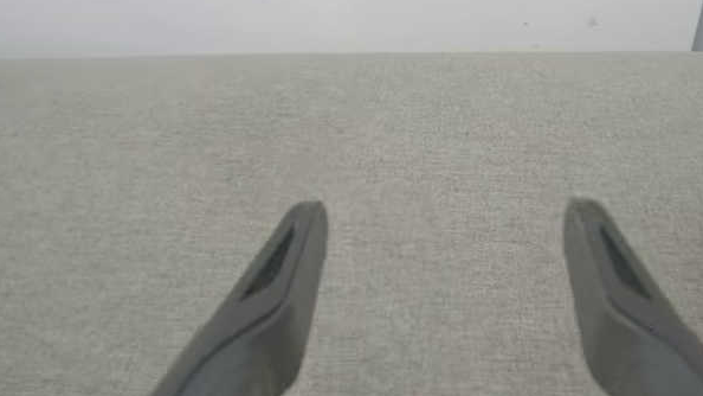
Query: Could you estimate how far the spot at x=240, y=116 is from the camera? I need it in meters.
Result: Somewhere near 0.349 metres.
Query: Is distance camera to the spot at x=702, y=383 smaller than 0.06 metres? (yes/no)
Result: No
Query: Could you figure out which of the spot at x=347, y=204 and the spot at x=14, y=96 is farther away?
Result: Looks like the spot at x=14, y=96.
